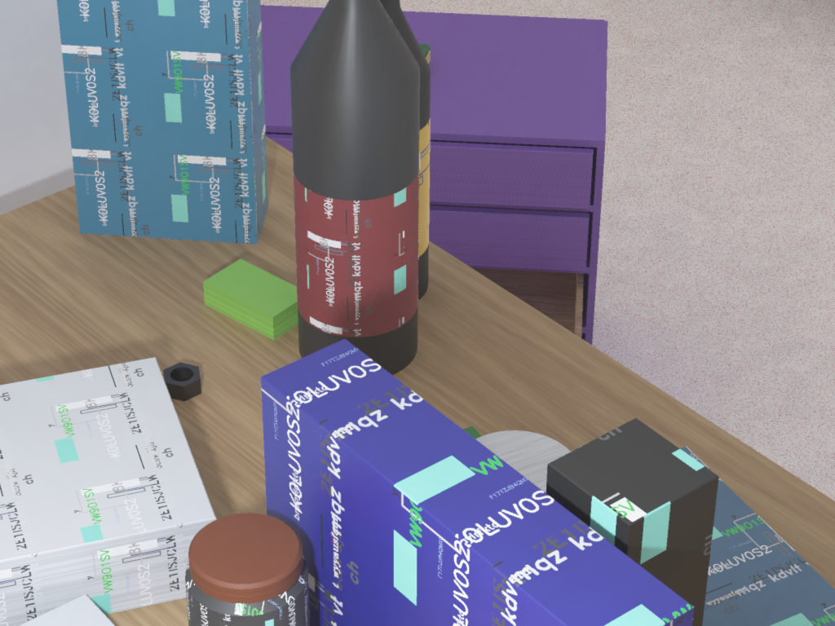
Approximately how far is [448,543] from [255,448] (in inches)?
15.00

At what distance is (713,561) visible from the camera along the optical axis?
1.39 meters

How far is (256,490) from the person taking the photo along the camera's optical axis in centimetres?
147.6

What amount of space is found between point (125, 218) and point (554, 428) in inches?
16.02

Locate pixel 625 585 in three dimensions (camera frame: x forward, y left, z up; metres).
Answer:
(1.115, -0.106, -0.140)

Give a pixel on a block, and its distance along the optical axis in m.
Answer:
(253, 298), 1.625 m

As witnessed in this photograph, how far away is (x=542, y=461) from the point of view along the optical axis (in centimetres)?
132.0

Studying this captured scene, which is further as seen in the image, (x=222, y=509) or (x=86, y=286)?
(x=86, y=286)

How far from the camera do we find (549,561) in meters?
1.13

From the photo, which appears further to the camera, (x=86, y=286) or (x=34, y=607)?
(x=86, y=286)

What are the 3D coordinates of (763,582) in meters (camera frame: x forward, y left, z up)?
(1.376, -0.219, -0.170)

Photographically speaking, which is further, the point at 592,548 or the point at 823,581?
the point at 823,581

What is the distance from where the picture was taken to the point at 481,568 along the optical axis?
1.14 m

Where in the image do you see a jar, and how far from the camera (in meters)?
(247, 574), 1.235 meters

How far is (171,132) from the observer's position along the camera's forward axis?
65.74 inches

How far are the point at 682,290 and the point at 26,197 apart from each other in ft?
5.08

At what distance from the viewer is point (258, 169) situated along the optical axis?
5.596 ft

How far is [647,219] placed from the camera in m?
3.41

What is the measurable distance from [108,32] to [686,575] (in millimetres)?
668
